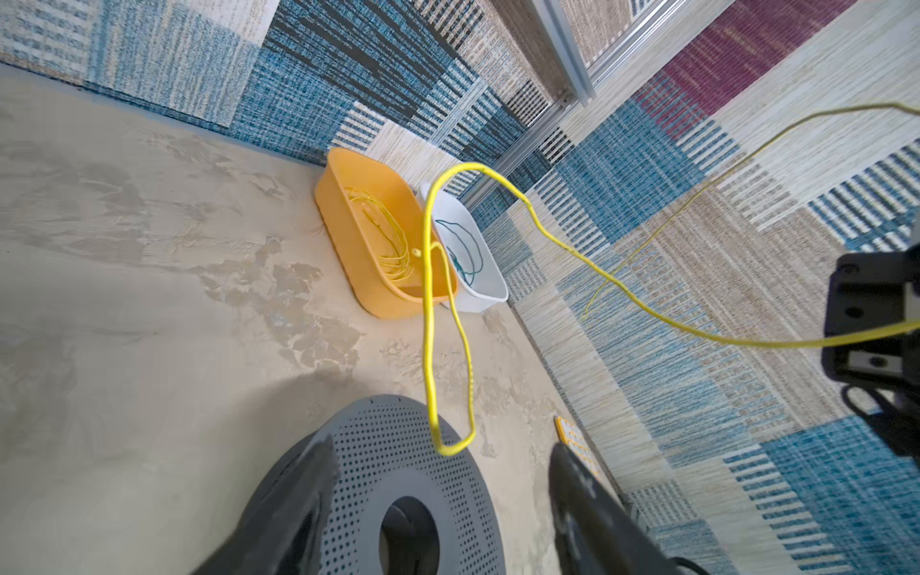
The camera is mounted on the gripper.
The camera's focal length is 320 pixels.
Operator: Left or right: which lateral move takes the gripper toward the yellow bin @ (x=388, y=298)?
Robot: left
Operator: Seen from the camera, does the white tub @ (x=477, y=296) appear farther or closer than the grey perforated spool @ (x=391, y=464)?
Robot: farther
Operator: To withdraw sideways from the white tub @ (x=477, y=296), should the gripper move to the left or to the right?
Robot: left
